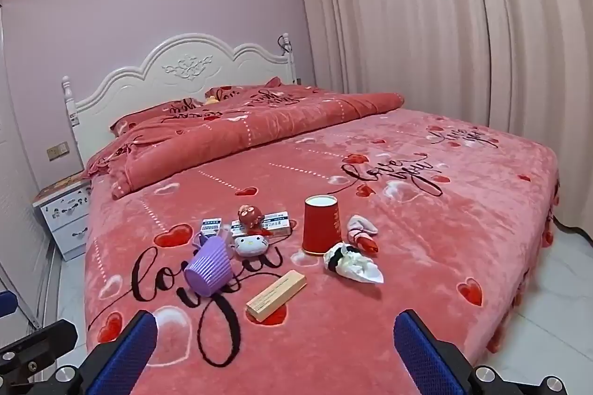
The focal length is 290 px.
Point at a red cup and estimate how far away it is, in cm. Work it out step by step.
Pixel: (320, 224)
Edges: (321, 256), (324, 195)
Span in pixels = sqrt((324 - 321)^2 + (256 - 195)^2) = 61 px
True span: about 9.6 cm
Distance = focal length * true span / span in pixels = 290 * 9.6 / 61 = 45.6 cm
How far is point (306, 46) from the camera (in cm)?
228.1
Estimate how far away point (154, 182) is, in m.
0.94
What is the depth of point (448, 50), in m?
1.30
